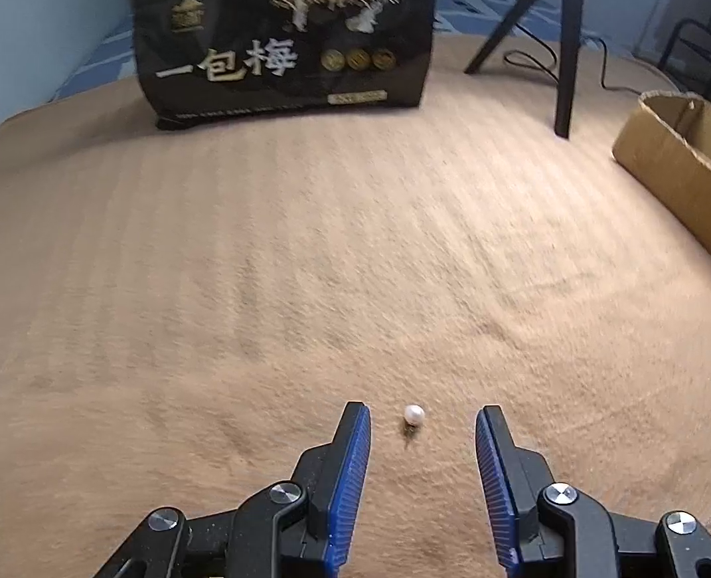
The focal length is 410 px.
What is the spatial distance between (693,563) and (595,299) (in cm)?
18.8

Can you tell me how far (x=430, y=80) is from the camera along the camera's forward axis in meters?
0.357

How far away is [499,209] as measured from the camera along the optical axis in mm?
246

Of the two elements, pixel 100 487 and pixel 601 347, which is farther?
pixel 601 347

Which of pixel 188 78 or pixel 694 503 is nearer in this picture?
pixel 694 503

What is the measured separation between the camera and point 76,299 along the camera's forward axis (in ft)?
0.668

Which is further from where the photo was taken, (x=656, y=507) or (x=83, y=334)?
(x=83, y=334)

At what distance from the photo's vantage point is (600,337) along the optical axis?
0.190 meters

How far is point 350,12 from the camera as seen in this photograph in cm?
26.0

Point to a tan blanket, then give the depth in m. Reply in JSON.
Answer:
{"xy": [220, 291], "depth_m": 0.208}

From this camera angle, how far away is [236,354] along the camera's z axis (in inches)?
7.34

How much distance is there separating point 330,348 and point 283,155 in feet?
0.510

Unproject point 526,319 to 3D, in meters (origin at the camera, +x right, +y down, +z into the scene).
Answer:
(0.087, 0.015, 0.197)

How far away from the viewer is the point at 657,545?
5.1 centimetres

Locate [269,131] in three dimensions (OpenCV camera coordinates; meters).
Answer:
(-0.069, -0.121, 0.296)

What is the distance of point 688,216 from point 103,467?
0.411 m

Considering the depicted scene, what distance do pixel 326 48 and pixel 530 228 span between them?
0.204 m

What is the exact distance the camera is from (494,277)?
21.3 cm
